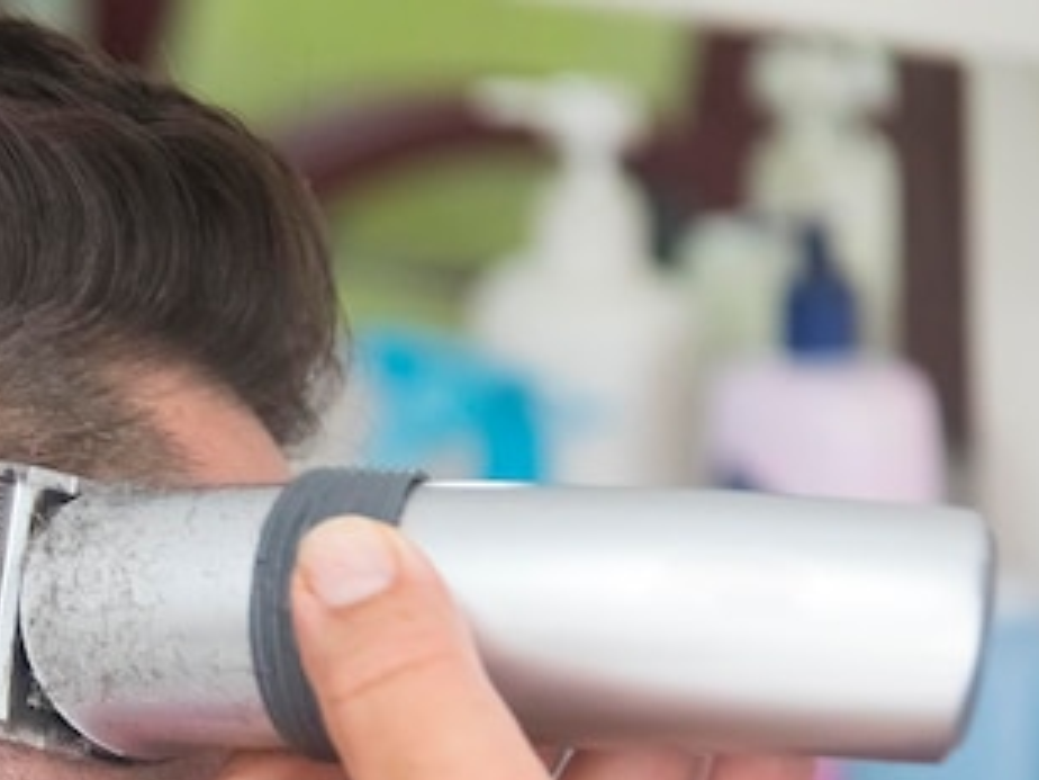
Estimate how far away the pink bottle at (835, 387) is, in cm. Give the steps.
Endpoints: (814, 220), (814, 495)
True span ≈ 8.2 cm
Apparent span = 495 − 220 = 275 px
Focal length ≈ 4430 px
Depth = focal length × true span / apparent span = 4430 × 8.2 / 275 = 132.1 cm
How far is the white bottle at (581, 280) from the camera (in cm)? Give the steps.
Endpoints: (583, 76), (581, 483)
True span ≈ 12.9 cm
Apparent span = √((583 − 581)² + (483 − 76)²) = 407 px
Depth = focal length × true span / apparent span = 4430 × 12.9 / 407 = 140.4 cm
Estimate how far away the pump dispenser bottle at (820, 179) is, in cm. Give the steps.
Endpoints: (865, 45), (865, 345)
True span ≈ 9.4 cm
Apparent span = 345 − 45 = 300 px
Depth = focal length × true span / apparent span = 4430 × 9.4 / 300 = 138.8 cm
